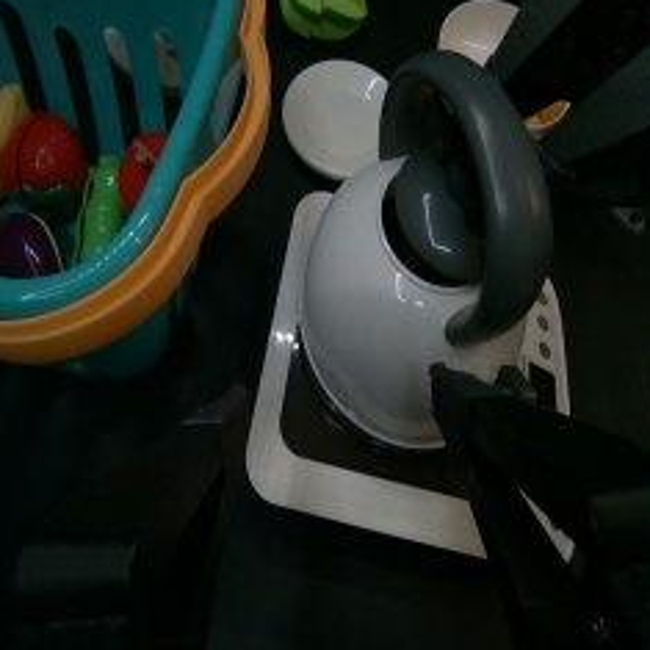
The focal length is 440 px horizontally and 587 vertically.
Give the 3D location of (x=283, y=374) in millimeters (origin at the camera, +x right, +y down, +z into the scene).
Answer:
(-22, 20, 231)

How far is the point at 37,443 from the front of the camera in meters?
0.240

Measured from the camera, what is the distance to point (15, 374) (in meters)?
0.252

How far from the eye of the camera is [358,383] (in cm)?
19.9

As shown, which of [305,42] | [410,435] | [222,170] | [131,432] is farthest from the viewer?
[305,42]

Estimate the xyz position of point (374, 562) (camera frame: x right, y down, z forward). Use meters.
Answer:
(0.027, 0.096, 0.230)

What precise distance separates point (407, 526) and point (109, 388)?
7.01 inches

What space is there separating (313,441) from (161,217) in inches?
4.38

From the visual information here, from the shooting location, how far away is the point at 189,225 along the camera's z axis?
6.09 inches

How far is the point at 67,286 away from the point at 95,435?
13.4 centimetres

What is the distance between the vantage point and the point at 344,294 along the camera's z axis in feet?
0.631

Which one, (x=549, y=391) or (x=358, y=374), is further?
(x=549, y=391)

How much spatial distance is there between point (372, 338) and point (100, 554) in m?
0.131

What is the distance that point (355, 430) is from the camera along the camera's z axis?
8.44 inches

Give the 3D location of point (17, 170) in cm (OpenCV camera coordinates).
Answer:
(-18.3, -6.9, 25.9)

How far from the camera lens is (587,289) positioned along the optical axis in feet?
0.992

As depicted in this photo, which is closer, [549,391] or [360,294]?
[360,294]

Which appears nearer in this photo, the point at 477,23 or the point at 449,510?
the point at 449,510

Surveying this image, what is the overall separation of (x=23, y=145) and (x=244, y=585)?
233 mm

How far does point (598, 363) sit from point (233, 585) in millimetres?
250

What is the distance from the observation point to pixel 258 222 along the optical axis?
0.304m

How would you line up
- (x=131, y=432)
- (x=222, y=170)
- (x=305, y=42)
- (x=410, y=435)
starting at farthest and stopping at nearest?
(x=305, y=42) → (x=131, y=432) → (x=410, y=435) → (x=222, y=170)

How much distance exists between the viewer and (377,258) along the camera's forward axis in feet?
0.600
